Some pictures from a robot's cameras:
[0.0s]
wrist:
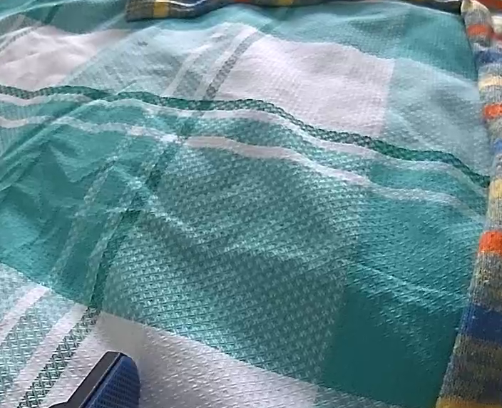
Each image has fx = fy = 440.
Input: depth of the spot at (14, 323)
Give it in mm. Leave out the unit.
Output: 119
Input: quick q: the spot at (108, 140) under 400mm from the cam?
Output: yep
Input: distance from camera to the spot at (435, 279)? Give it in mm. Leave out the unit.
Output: 128
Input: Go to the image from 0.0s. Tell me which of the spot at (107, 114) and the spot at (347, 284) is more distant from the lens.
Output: spot at (107, 114)
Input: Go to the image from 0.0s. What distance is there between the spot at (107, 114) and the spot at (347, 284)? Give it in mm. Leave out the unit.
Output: 131
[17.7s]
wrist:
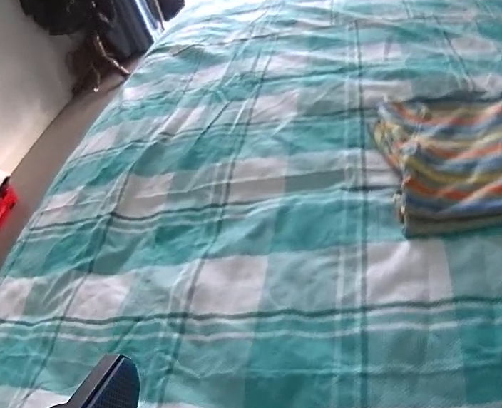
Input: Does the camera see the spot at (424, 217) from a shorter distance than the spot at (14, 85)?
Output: yep
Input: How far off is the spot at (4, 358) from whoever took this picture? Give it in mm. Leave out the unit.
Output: 454
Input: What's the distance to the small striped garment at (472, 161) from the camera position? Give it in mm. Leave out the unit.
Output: 456
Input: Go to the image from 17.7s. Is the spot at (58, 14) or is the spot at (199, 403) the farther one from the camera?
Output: spot at (58, 14)
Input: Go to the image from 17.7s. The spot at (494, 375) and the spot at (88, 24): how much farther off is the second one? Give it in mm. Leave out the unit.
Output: 2012
